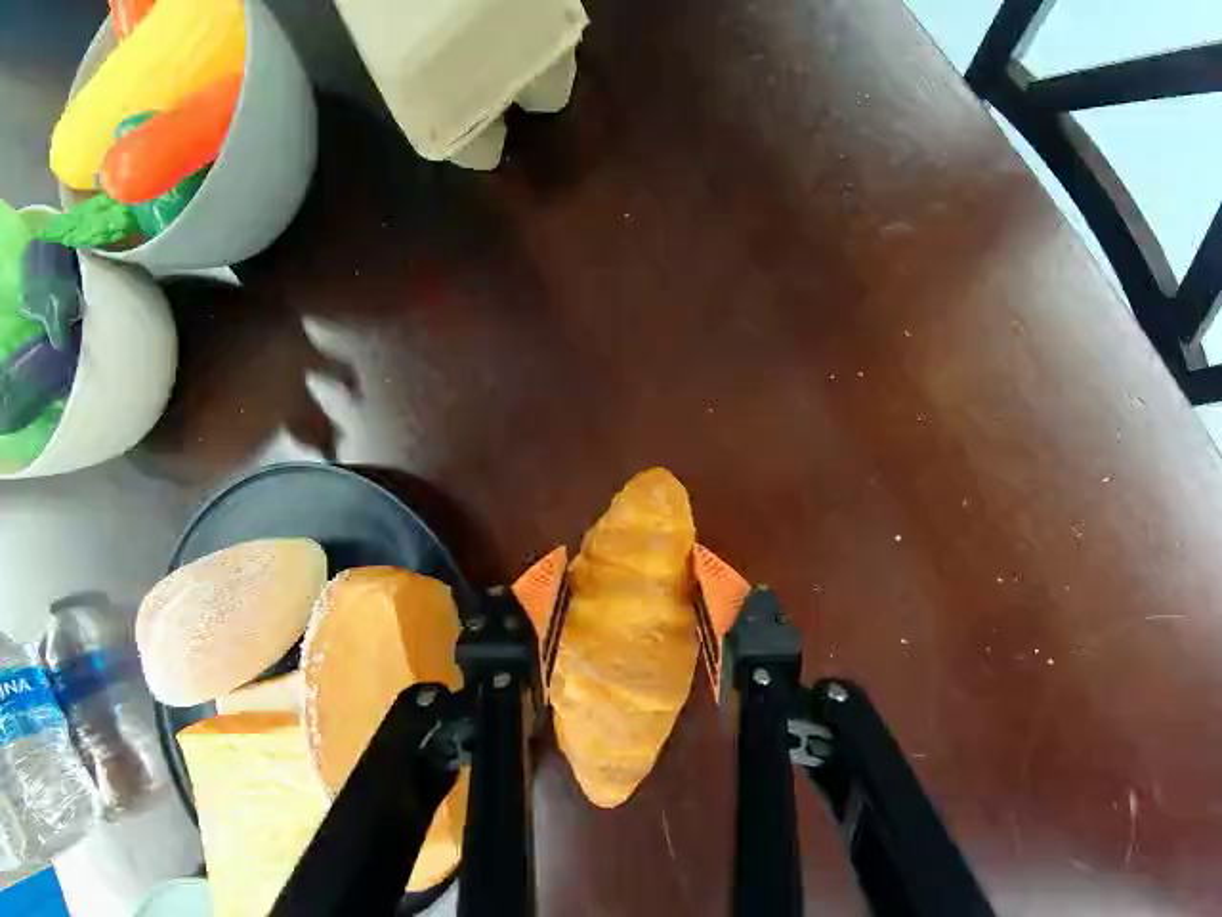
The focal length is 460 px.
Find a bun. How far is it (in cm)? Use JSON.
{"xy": [230, 621], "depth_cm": 21.8}
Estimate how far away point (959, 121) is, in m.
0.182
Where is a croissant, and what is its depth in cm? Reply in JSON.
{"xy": [627, 669], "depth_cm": 17.0}
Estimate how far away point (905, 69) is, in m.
0.187
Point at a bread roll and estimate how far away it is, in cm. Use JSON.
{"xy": [373, 669], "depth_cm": 18.8}
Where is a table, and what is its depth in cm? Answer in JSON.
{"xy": [879, 574], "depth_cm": 18.6}
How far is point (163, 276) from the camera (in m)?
0.312
